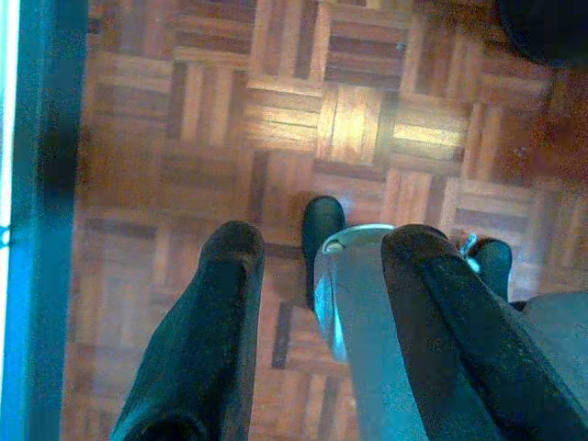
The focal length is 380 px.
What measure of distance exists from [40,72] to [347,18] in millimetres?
478

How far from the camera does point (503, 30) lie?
62.5cm

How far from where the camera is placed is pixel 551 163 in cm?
64.5

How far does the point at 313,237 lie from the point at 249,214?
0.12 meters

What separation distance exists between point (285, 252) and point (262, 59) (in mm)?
329

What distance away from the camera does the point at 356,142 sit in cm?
64.3

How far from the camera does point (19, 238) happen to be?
1.788 feet

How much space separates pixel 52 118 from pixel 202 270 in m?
0.64

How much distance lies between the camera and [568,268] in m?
0.66

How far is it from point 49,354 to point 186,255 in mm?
277

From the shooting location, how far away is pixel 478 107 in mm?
638

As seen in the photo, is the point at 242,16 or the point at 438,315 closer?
the point at 438,315

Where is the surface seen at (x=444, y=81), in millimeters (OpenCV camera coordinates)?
(247, -233, 627)

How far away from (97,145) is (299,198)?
0.36m

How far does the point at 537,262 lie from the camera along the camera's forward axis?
66.6 centimetres

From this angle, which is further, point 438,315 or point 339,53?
point 339,53

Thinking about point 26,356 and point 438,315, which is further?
point 26,356

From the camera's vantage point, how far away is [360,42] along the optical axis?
622mm

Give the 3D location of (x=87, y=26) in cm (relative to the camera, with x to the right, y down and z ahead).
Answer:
(-34.1, -31.6, 60.8)

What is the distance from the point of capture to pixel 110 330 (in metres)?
0.68

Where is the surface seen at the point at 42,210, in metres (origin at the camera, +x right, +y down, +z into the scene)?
(-0.393, -0.014, 0.577)
